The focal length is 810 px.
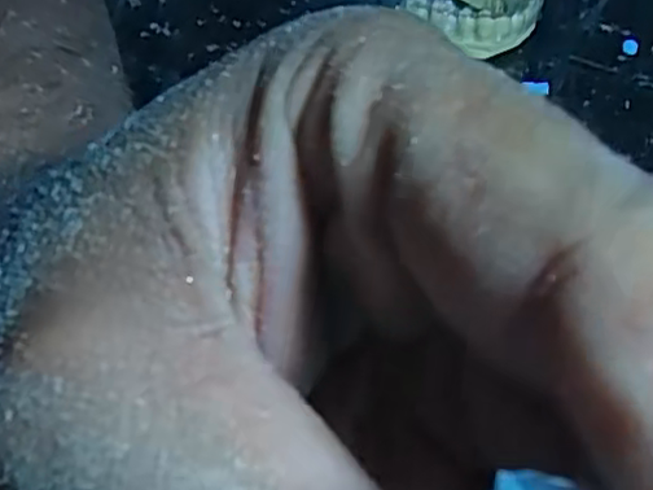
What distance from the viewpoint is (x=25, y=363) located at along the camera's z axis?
3.04 inches

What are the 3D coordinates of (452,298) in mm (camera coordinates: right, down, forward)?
(11, 5, 67)

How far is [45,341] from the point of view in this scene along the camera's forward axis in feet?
0.255

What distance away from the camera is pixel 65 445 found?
0.238 feet

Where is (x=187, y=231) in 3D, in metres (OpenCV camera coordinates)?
(-0.014, -0.001, 0.085)

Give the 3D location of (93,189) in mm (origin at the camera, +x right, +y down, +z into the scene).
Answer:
(-25, -6, 92)

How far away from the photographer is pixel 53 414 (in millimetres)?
74

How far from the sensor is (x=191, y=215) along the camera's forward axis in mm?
85

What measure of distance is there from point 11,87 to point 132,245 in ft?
0.302

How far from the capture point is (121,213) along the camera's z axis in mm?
88

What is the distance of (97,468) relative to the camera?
7.0 cm

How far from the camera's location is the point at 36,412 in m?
0.075

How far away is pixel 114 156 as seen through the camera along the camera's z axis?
9.4cm
